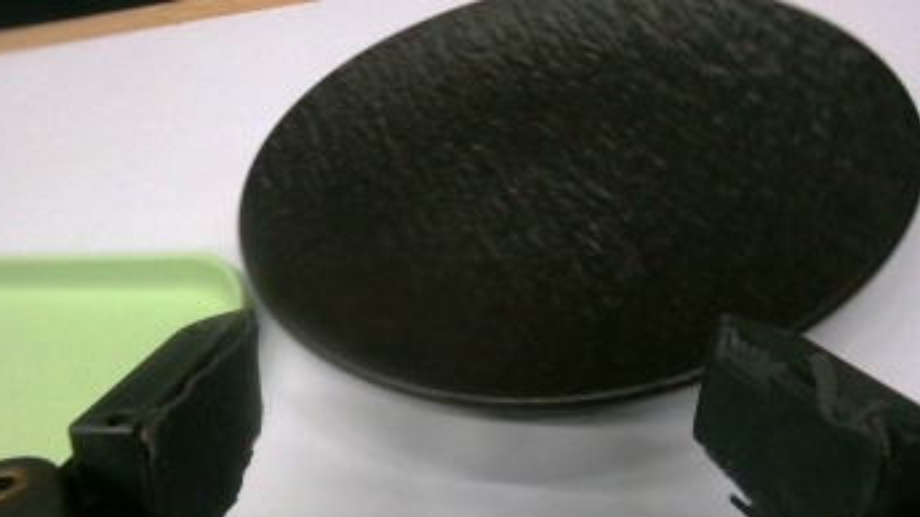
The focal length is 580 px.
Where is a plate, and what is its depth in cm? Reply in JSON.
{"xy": [582, 193], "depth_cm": 19.1}
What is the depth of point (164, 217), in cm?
25.5
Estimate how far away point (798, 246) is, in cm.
15.2
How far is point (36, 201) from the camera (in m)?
0.291
